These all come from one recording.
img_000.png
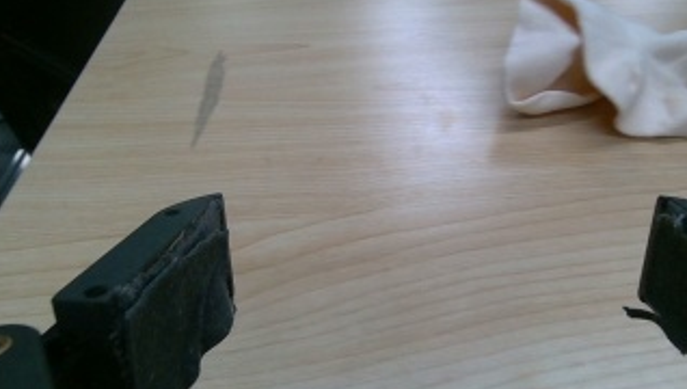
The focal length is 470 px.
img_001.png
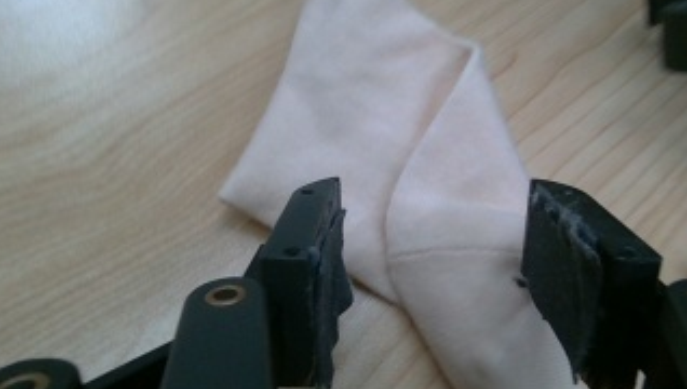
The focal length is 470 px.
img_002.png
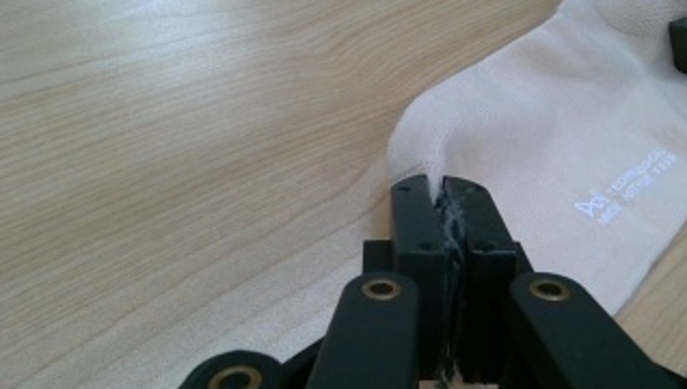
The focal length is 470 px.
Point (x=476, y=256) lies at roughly 8 cm from the camera.
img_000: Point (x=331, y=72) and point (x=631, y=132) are 16 cm apart.
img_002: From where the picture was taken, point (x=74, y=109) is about 15 cm away.
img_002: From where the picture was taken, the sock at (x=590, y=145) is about 15 cm away.
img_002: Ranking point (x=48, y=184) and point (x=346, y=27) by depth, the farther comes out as point (x=346, y=27).
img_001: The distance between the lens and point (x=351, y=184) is 12 cm.
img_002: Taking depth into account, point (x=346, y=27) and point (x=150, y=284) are 11 cm apart.
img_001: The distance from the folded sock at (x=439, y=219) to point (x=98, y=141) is 10 cm.
